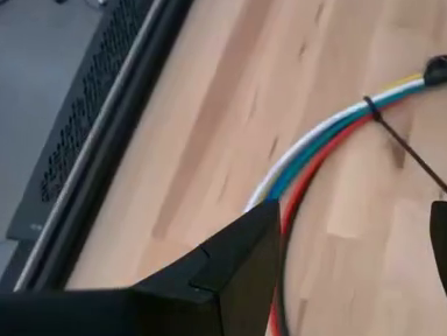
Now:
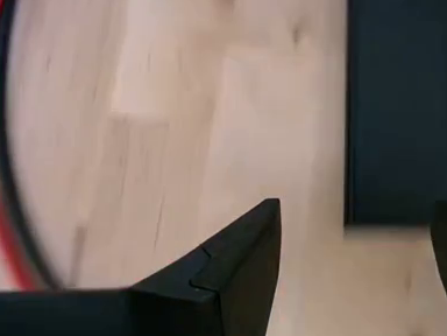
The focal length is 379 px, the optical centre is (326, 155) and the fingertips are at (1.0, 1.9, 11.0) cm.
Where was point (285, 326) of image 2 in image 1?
out of view
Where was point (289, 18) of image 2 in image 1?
[438, 180]
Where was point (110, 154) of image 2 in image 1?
[324, 257]
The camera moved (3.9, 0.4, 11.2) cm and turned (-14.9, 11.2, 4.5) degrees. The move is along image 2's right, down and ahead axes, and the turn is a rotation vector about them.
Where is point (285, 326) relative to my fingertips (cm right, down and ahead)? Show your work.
In image 1: out of view, so can't triangulate
Depth ≈ 14.7 cm
Right of the camera = (x - centre x) × depth / focal length = (285 - 326) × 14.7 / 379 = -1.6 cm
Down from the camera = (y - centre y) × depth / focal length = (326 - 155) × 14.7 / 379 = 6.6 cm
Offset = (right, down, depth) - fingertips = (-1.6, 6.6, 14.7) - (1.0, 1.9, 11.0) = (-2.6, 4.7, 3.7) cm
Between the fingers? no
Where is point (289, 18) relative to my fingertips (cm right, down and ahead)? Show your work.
In image 1: (438, 180)
Lens distortion: small
Without the rotation = (438, 180) rotated by (14.9, -11.2, -4.5) degrees = (360, 75)
Shift in x = 360 - 289 = 71 px
Pixels from centre = 360 - 326 = 34 px
Depth = (focal length × move right - pixels from centre × move ahead) / shift = (379 × 3.9 - 34 × 11.2) / 71 = (1478.1 - 380.8) / 71 = 1097.3 / 71 = 15.5 cm
Right of the camera = (x - centre x) × depth / focal length = (289 - 326) × 15.5 / 379 = -1.5 cm
Down from the camera = (y - centre y) × depth / focal length = (18 - 155) × 15.5 / 379 = -5.6 cm
Offset = (right, down, depth) - fingertips = (-1.5, -5.6, 15.5) - (1.0, 1.9, 11.0) = (-2.5, -7.5, 4.5) cm
Between the fingers? no
